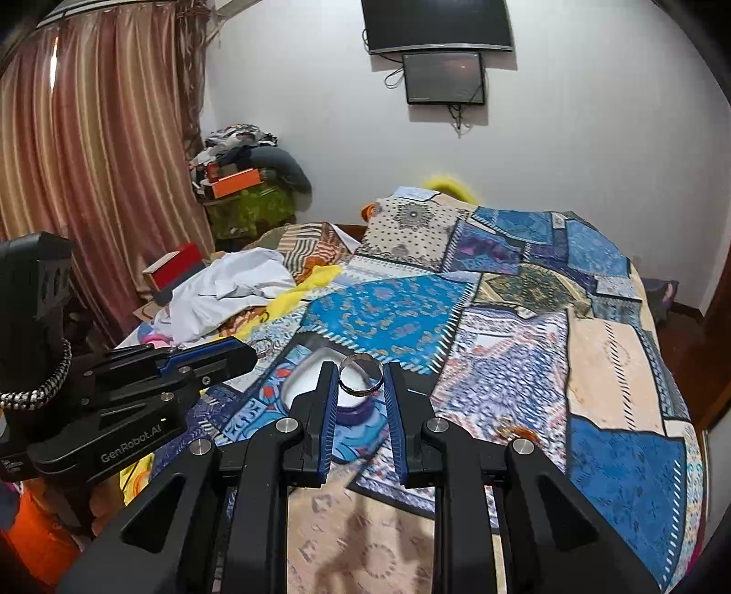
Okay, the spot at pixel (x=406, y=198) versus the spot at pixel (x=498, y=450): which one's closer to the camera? The spot at pixel (x=498, y=450).
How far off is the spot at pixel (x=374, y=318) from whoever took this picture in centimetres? 42.4 cm.
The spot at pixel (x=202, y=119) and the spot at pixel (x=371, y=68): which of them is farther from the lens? The spot at pixel (x=202, y=119).
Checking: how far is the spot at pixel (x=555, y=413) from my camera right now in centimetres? 21.1 cm.
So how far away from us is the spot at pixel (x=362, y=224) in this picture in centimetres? 174.7 cm.
